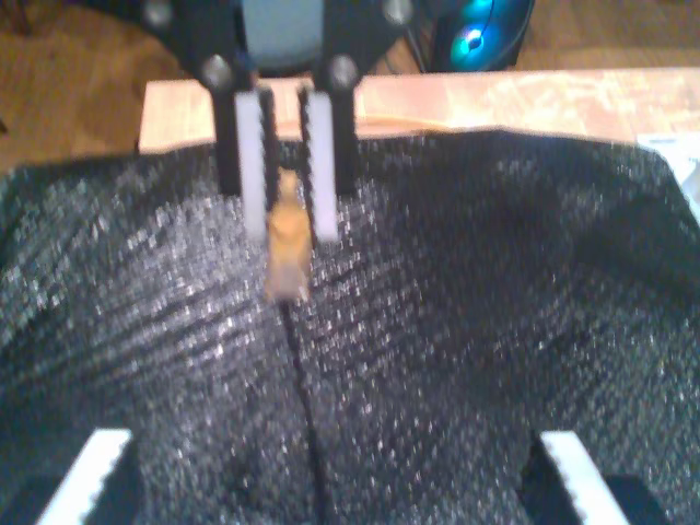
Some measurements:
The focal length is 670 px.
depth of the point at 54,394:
40 cm
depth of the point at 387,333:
44 cm
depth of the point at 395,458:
39 cm
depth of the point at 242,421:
40 cm
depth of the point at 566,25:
225 cm
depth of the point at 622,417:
41 cm
